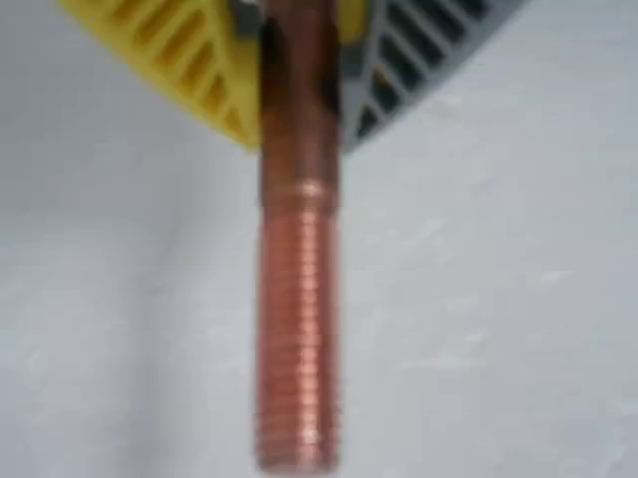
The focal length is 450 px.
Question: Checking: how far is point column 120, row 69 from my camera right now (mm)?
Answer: I'd estimate 139 mm.

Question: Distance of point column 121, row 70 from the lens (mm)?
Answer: 139 mm from the camera.

